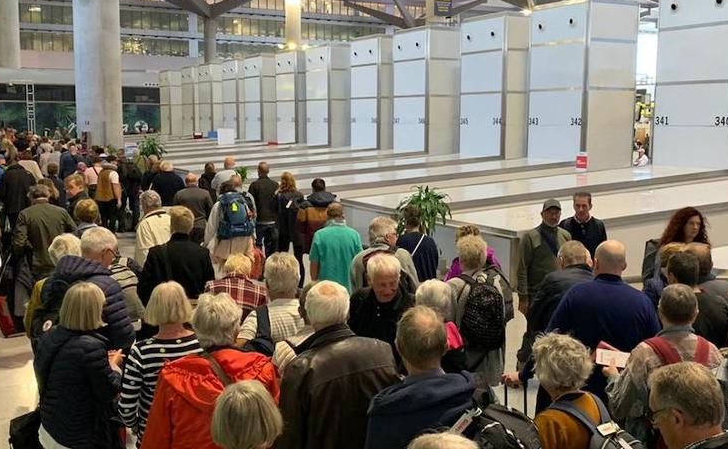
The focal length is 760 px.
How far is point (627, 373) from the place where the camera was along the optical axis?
3.23m

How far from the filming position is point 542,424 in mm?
2708

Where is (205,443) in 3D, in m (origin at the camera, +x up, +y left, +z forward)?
(-0.83, 0.60, 3.04)

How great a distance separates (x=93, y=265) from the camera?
462 cm

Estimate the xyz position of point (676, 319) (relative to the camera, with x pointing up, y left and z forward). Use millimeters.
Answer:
(-421, -1384, 3313)

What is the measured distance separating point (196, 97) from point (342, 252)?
98.9 feet

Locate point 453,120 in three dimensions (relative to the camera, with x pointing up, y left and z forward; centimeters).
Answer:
(258, -222, 1856)

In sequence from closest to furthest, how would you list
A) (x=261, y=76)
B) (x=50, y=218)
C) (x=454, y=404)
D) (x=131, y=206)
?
(x=454, y=404)
(x=50, y=218)
(x=131, y=206)
(x=261, y=76)

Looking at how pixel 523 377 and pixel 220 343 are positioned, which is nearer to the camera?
pixel 220 343

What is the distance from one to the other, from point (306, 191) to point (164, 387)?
9426 mm

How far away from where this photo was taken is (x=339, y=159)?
18.3 meters

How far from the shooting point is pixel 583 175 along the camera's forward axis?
12685mm

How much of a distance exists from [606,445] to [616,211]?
21.7 feet

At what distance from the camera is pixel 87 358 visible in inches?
139

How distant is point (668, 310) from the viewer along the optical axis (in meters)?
3.32

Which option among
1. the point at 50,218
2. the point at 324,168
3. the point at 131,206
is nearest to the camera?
the point at 50,218

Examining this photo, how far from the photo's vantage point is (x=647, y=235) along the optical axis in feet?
28.9

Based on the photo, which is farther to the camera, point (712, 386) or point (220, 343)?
point (220, 343)

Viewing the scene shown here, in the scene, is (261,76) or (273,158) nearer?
(273,158)

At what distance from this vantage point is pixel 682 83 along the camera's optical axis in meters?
12.4

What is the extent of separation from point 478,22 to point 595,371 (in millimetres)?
13840

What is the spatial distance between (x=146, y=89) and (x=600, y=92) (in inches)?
1283

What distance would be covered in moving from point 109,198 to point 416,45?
31.8 ft
